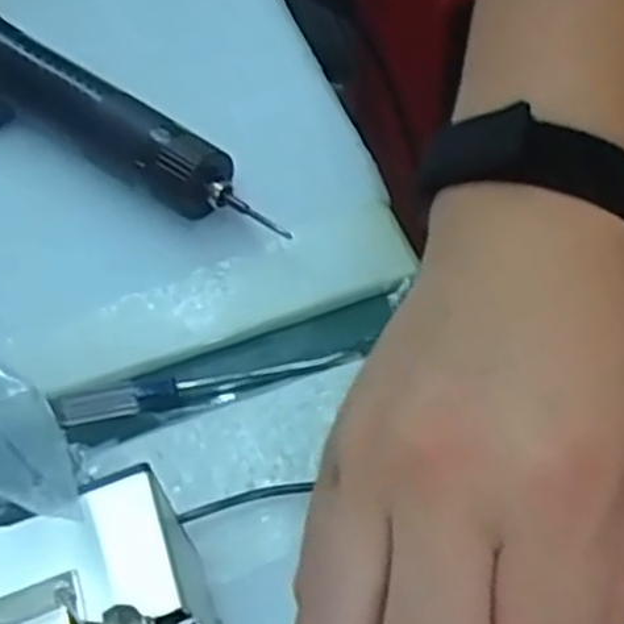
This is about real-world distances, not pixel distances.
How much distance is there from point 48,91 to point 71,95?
15 mm

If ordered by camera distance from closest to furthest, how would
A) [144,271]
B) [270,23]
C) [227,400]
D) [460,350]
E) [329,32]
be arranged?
[460,350] < [227,400] < [144,271] < [270,23] < [329,32]

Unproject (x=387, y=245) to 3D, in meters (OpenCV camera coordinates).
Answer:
(0.032, -0.028, 0.371)

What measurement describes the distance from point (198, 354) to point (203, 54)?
207 millimetres

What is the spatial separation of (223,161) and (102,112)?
0.200 ft

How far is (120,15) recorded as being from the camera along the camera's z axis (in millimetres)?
506

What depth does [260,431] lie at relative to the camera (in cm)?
33.4

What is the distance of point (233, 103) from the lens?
1.524 ft

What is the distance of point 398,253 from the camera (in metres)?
0.370

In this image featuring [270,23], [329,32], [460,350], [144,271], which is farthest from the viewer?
[329,32]

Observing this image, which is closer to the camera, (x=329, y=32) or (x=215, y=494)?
(x=215, y=494)

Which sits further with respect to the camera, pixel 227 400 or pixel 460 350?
pixel 227 400

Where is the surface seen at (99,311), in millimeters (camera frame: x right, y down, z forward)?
(-89, -1, 375)

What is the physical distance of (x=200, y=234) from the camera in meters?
0.383

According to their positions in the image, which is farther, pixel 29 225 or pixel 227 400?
pixel 29 225

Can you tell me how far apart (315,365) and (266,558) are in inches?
2.99

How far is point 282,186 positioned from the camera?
1.310ft

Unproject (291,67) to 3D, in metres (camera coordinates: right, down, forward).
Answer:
(-0.011, -0.130, 0.458)

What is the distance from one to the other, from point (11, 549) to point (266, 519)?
96 mm

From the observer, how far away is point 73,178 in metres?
0.406

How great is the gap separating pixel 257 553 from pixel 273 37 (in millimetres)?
294

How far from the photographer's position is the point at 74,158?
40.6 centimetres

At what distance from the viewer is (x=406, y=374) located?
22.5 centimetres
